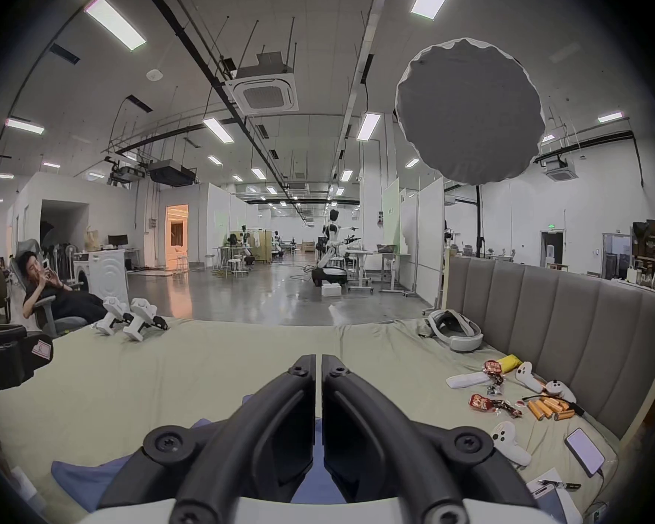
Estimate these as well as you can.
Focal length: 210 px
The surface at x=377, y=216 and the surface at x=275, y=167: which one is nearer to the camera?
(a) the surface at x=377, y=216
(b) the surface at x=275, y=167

a

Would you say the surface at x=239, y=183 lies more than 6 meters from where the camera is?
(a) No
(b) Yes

b

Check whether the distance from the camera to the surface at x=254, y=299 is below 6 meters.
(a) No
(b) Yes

b

